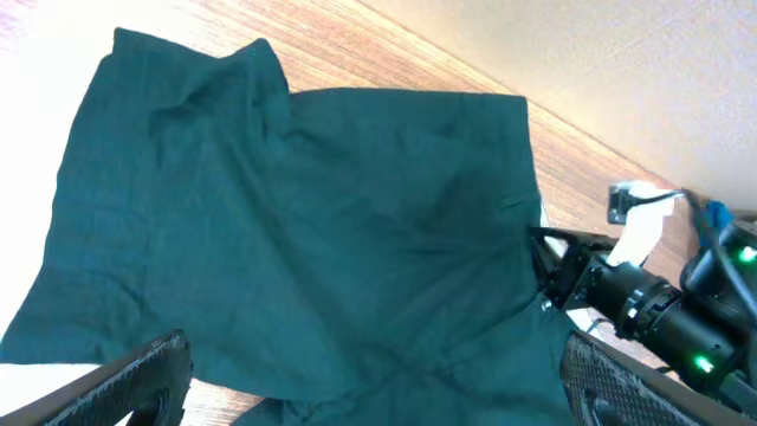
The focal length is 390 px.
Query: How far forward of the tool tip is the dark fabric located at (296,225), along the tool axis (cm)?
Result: 23.7 cm
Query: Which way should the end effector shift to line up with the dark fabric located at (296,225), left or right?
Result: left
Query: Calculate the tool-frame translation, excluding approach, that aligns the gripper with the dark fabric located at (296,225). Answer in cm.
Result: left by 7.5 cm; down by 9.0 cm
